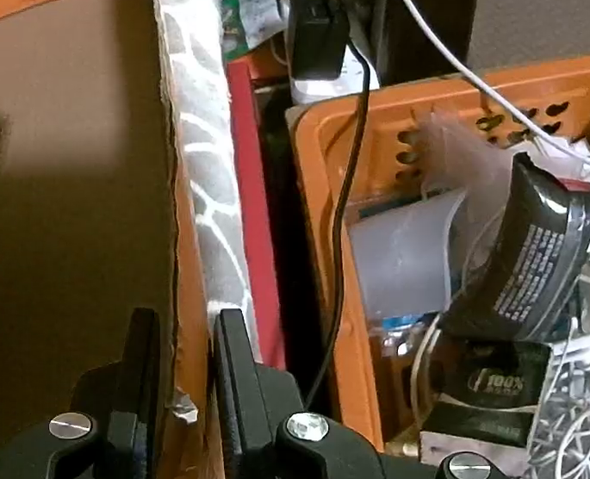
Depth of pixel 402,437 from the viewer, in millimetres? No need to be exact.
about 264 mm
Which is nearest the camera out of pixel 571,244 and pixel 488,174?
pixel 571,244
Would you say pixel 507,419 is behind pixel 552,46, depth-wise, from the camera's view?
no
What is the distance between the camera and pixel 559,183, in millimetres? No need to be exact.
about 225 mm
Taking depth into account, what's the distance between pixel 369,176 and pixel 402,437, in millimetres? No need to be exact.
about 157 mm
What distance is pixel 369,176 from the camera at, in millimetres? No need to be exact.
about 329 mm
